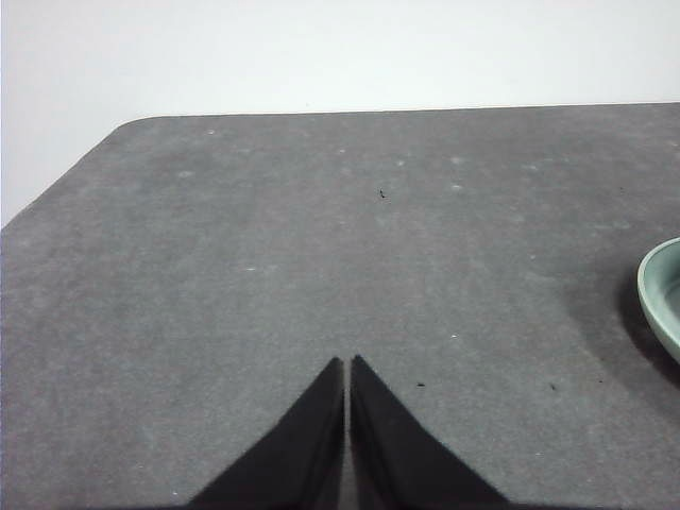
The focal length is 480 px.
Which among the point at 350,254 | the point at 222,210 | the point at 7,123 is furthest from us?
the point at 7,123

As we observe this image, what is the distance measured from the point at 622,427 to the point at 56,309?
1.152ft

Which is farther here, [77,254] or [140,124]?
[140,124]

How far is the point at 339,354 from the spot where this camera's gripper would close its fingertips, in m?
0.172

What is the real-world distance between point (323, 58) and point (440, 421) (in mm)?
542

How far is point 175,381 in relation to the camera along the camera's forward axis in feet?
0.903

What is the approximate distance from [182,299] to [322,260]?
106 mm

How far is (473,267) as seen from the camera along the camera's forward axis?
0.366 metres

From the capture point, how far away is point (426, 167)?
0.527 metres

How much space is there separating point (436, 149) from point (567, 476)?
0.417m

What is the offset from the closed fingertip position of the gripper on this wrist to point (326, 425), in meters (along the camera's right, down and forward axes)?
(-0.005, 0.001, -0.036)

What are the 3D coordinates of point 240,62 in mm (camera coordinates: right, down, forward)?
(-145, -261, 653)

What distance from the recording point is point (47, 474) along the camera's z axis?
0.228 metres

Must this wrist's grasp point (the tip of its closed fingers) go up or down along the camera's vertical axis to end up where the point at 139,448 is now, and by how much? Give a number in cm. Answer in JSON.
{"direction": "down", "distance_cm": 6.6}

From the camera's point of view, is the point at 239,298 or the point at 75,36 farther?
the point at 75,36

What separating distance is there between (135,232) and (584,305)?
1.173 feet

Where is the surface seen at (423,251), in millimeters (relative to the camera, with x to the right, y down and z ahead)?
(60, -4, 386)

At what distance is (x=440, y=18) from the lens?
63.5 centimetres

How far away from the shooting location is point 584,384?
27.0 cm

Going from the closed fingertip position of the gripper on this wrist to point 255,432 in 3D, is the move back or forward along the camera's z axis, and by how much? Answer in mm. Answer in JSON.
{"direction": "forward", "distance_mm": 123}

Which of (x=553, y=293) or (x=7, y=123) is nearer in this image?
(x=553, y=293)

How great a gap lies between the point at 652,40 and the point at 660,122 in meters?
0.122

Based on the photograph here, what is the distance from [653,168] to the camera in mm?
515

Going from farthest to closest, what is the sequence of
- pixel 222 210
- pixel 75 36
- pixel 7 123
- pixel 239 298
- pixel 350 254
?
pixel 7 123 > pixel 75 36 > pixel 222 210 > pixel 350 254 > pixel 239 298

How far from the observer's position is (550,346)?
0.295 meters

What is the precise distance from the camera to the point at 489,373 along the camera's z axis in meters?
0.277

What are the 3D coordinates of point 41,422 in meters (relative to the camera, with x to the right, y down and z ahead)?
(-0.160, 0.087, 0.253)
